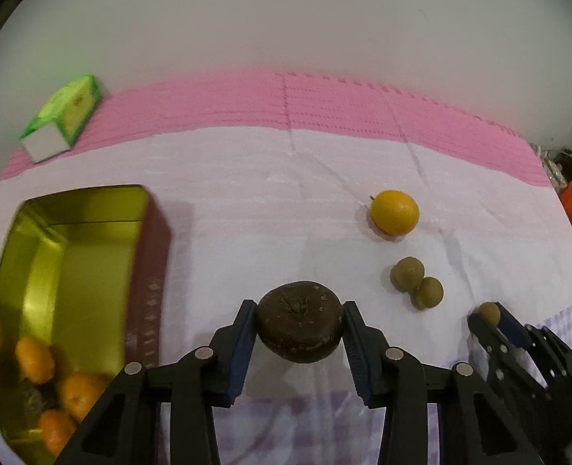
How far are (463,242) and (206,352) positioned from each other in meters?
0.242

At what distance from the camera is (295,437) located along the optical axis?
0.115 metres

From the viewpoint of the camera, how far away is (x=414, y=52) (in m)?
0.269

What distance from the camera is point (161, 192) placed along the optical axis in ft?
0.646

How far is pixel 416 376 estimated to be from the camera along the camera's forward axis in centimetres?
5.5

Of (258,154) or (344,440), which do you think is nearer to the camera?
(344,440)

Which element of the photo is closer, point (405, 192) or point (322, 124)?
point (405, 192)

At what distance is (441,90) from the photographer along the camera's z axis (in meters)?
0.322

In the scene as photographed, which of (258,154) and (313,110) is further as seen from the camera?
(313,110)

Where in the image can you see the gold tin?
(78, 252)

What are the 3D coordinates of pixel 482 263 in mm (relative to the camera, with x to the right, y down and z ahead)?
(200, 30, 189)

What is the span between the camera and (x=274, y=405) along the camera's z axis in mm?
126

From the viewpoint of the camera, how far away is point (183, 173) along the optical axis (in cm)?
20.9

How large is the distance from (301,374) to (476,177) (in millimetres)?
329

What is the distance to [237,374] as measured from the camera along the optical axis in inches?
2.75

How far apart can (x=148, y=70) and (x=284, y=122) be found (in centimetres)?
24.8

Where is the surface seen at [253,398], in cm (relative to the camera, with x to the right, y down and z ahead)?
(-2.2, 10.3, 12.7)

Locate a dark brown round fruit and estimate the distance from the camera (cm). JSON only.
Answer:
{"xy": [299, 331], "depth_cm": 9.2}

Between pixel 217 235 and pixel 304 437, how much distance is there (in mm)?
157
